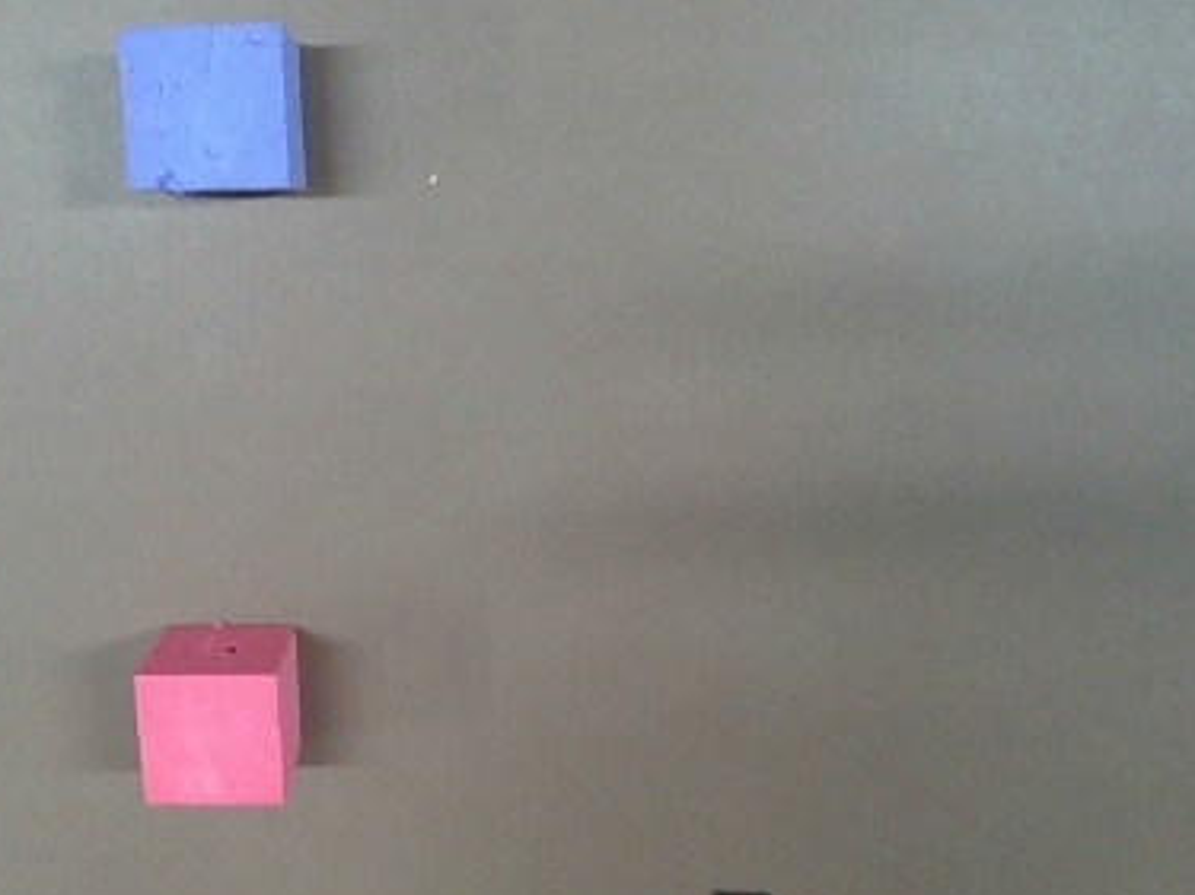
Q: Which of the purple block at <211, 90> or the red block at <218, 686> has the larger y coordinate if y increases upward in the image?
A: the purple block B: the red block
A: A: the purple block
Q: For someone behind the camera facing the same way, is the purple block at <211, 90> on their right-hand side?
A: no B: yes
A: A: no
